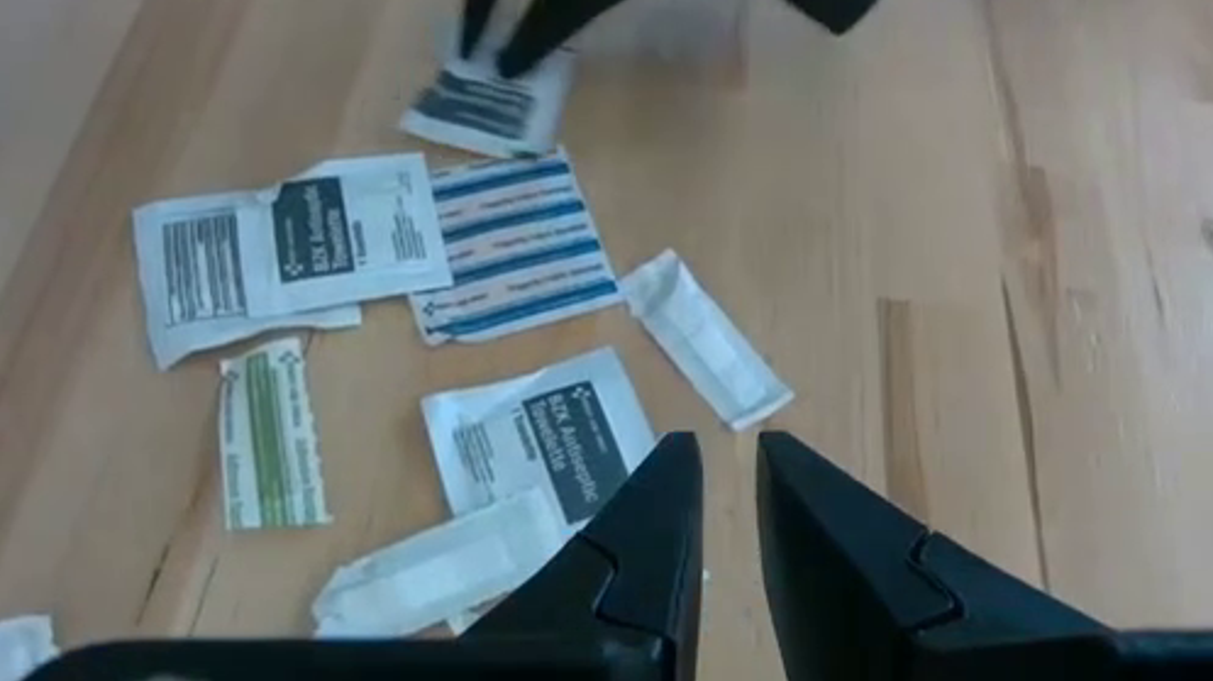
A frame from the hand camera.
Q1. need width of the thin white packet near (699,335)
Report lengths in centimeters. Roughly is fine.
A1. 2 cm

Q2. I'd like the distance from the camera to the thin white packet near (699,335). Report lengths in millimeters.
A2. 238 mm

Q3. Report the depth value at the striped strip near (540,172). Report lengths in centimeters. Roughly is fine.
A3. 26 cm

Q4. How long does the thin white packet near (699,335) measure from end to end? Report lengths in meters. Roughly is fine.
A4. 0.06 m

